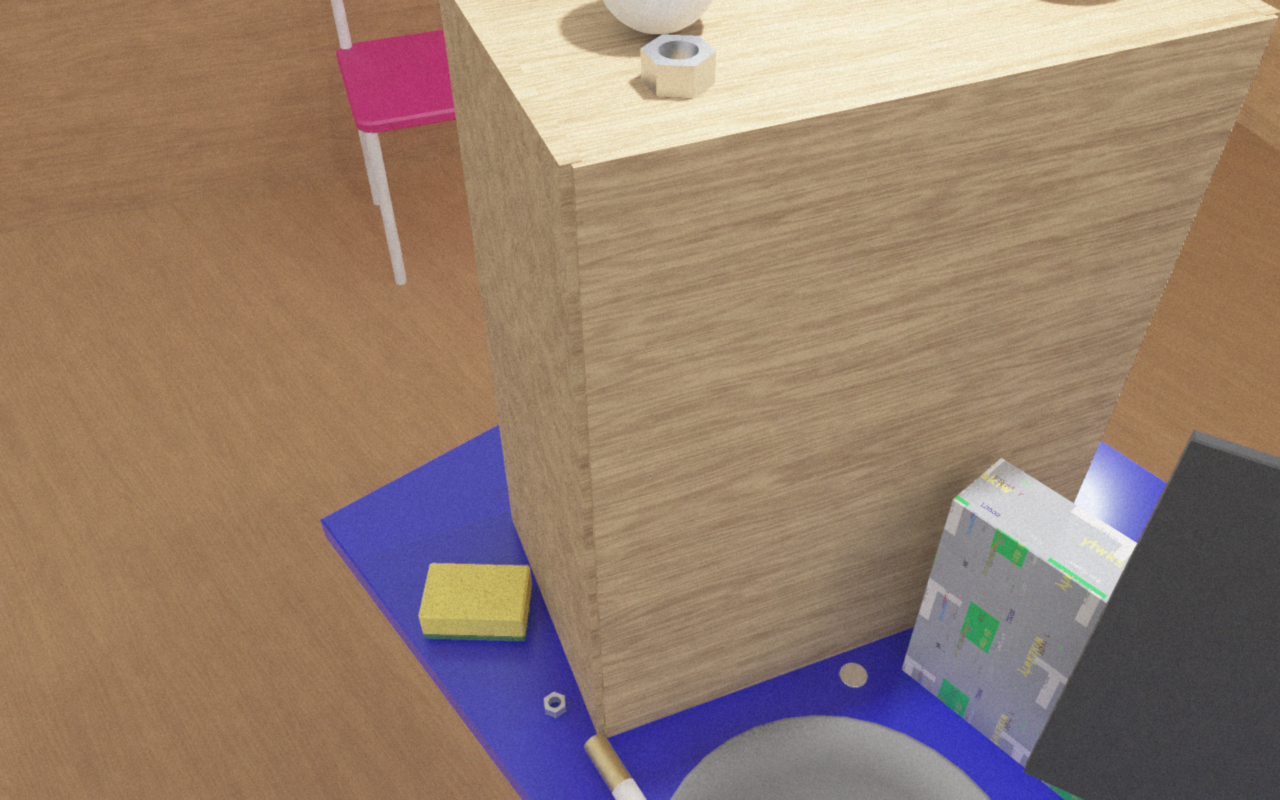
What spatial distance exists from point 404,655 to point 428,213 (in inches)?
55.76

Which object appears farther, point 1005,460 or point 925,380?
point 1005,460

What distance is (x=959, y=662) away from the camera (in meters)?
0.809

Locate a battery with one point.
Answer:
(612, 769)

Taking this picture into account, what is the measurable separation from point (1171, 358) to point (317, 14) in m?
2.287

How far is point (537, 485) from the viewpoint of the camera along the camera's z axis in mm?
789

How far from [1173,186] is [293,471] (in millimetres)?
1955

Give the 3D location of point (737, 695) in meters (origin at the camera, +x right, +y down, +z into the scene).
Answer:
(0.078, 0.237, 0.857)

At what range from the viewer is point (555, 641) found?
2.936ft

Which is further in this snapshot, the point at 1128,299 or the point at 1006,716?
the point at 1006,716

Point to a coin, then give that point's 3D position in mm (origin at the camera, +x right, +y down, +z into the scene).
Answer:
(853, 675), at (173, 223, 867)

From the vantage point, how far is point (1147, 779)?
0.660m

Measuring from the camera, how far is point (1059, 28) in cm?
57.4

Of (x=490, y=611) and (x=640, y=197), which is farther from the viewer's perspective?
(x=490, y=611)

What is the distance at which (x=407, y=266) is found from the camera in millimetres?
2781

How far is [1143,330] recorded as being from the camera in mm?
736

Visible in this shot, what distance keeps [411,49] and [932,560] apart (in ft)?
7.297

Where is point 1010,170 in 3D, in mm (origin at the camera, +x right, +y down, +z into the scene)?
(202, -125, 583)

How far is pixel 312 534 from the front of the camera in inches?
84.42
